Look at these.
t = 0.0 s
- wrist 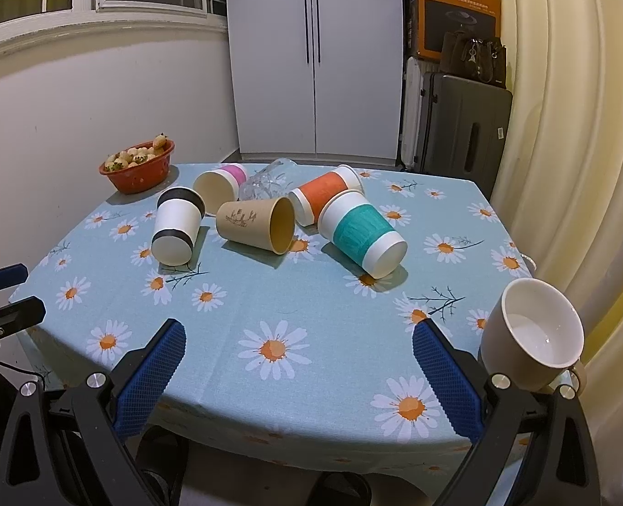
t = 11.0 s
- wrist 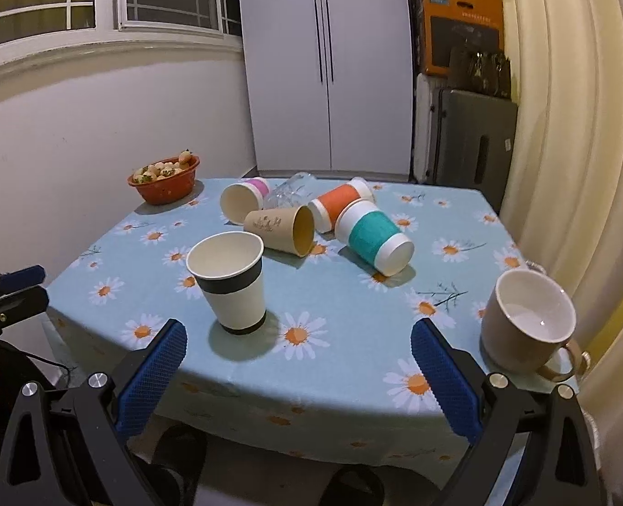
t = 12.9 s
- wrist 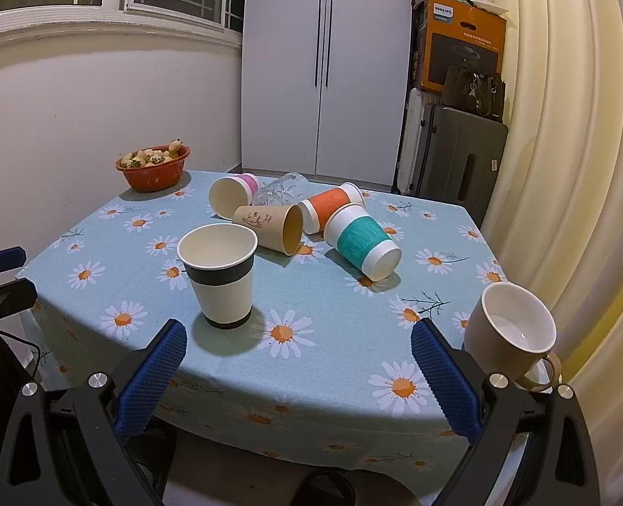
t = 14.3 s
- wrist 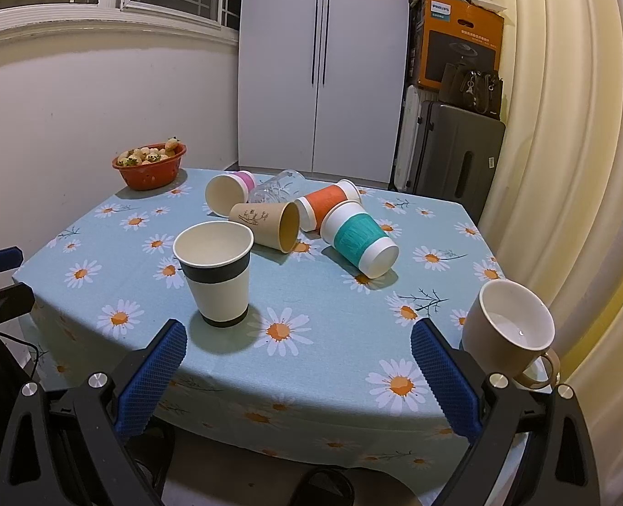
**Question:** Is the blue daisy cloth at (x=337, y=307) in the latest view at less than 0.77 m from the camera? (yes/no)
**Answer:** Yes.

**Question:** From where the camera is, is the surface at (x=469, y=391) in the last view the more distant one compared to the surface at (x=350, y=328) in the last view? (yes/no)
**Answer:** No.

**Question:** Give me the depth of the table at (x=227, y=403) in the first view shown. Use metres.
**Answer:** 0.20

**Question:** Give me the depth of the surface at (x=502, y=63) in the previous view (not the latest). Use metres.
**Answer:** 0.91

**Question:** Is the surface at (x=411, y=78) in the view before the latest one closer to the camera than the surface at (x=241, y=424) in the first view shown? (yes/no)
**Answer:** No.

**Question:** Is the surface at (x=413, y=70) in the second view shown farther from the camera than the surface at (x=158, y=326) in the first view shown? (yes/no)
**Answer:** Yes.

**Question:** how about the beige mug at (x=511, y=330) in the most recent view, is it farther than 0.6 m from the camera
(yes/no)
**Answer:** No.

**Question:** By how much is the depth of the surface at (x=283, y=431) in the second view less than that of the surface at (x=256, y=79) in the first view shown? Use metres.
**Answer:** 1.13

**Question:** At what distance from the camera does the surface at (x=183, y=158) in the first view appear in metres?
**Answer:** 1.18

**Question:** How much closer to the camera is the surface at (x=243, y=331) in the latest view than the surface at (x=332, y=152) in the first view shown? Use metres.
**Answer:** 1.37

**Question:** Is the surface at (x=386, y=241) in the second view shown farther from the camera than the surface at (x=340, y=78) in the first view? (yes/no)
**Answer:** No.

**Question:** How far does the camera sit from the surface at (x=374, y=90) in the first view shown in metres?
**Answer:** 1.36

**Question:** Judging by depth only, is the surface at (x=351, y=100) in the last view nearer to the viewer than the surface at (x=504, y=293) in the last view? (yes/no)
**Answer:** No.

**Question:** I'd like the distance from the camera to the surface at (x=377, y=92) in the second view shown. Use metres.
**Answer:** 1.40

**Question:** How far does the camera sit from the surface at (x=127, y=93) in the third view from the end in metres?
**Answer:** 0.70

